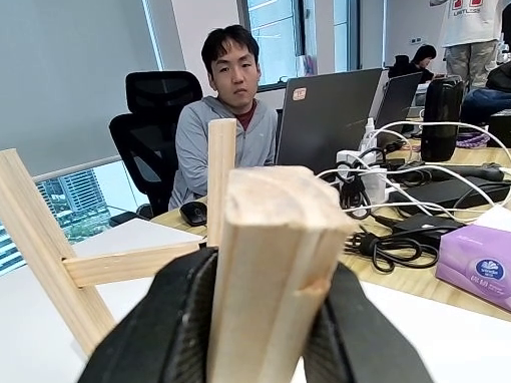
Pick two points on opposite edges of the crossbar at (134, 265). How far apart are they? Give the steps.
True span: about 1.8 cm
Edges: (132, 251), (136, 278)
Span in the image = sqrt((136 - 132)^2 + (278 - 251)^2) = 27 px
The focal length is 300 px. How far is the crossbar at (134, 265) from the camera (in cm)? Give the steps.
Depth = focal length * true span / span in the image = 300 * 1.8 / 27 = 20.0 cm
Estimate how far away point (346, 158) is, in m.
0.622
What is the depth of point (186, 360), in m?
0.062
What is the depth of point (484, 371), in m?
0.235
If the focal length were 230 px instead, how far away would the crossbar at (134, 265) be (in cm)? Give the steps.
Depth = focal length * true span / span in the image = 230 * 1.8 / 27 = 15.3 cm
